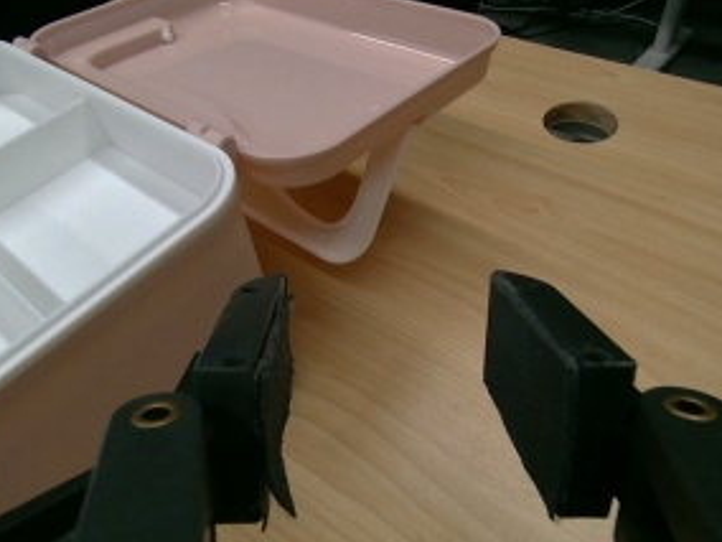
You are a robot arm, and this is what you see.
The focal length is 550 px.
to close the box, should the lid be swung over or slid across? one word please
swung
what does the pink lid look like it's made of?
hard plastic
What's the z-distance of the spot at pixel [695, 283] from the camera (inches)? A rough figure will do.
12
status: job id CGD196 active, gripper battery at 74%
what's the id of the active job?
the active job id is CGD196.
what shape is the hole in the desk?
round
